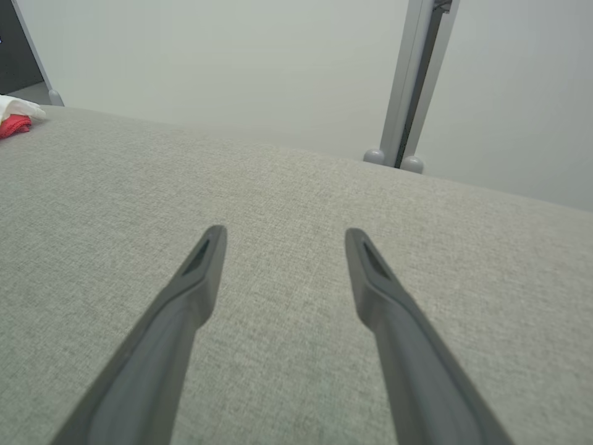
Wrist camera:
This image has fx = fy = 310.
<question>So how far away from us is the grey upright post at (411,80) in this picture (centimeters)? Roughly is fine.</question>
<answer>roughly 47 cm</answer>
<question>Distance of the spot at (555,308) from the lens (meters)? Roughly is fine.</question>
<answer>roughly 0.16 m</answer>
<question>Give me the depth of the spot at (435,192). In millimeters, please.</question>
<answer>roughly 251 mm</answer>
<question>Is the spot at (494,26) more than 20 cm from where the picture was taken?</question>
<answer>yes</answer>
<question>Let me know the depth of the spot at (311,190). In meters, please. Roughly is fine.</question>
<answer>roughly 0.24 m</answer>
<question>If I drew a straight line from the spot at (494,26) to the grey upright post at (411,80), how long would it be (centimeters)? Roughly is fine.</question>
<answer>roughly 12 cm</answer>
